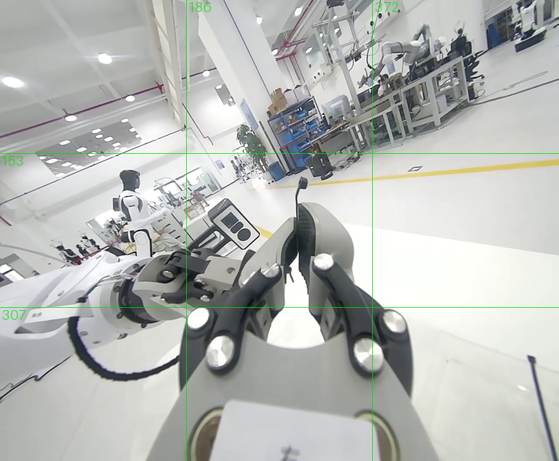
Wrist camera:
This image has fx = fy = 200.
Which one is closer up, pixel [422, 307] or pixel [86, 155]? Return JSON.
{"answer": "pixel [422, 307]"}
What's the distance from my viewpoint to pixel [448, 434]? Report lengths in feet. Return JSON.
{"answer_ft": 0.6}
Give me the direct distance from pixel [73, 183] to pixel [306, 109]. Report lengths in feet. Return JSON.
{"answer_ft": 20.8}
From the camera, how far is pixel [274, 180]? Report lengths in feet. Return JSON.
{"answer_ft": 18.3}
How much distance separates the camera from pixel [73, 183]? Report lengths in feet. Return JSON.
{"answer_ft": 16.7}
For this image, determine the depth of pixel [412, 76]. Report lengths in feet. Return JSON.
{"answer_ft": 10.2}
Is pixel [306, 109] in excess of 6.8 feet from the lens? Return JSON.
{"answer": true}
